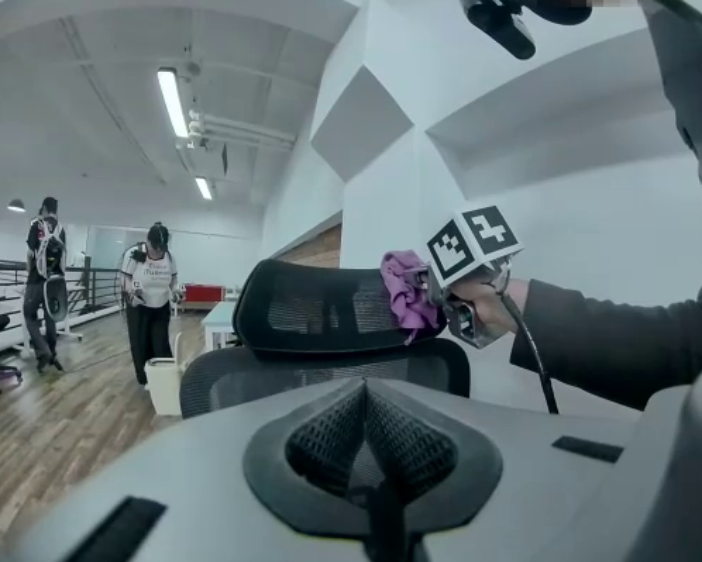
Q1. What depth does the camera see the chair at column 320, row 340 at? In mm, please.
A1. Around 351 mm.

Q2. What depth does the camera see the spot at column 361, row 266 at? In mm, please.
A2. Around 683 mm.

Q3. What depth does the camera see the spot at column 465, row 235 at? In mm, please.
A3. Around 191 mm.

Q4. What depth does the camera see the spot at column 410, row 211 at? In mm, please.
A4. Around 483 mm.

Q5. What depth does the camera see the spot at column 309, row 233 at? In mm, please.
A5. Around 1527 mm.

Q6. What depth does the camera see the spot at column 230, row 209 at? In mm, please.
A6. Around 4375 mm.

